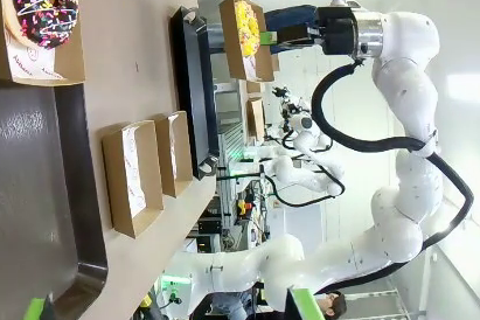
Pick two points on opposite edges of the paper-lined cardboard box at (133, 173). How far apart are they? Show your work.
Actual size ≈ 15.2 cm
Edge pixels: (127, 125), (141, 234)
Size in pixels = sqrt((141 - 127)^2 + (234 - 125)^2) = 110 px
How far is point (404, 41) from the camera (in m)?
0.670
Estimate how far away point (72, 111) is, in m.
0.422
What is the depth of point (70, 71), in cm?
40.8
